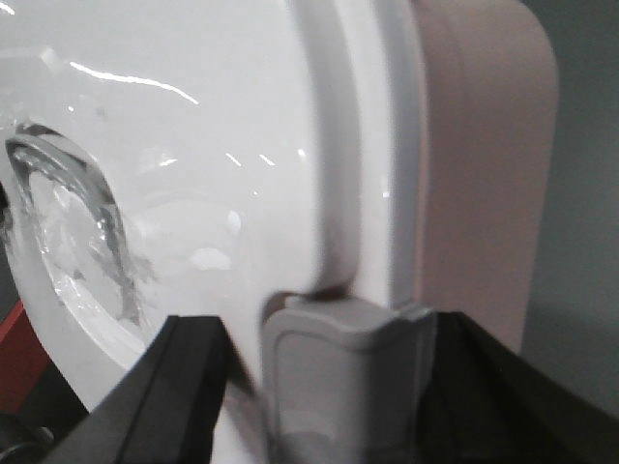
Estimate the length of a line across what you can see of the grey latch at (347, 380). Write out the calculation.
True size ≈ 3.2 cm
Opposite edges: (262, 380), (428, 380)
Size in pixels = 428 - 262 = 166 px
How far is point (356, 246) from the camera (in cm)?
8.6
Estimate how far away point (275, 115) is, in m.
0.083
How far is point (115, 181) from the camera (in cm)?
13.3
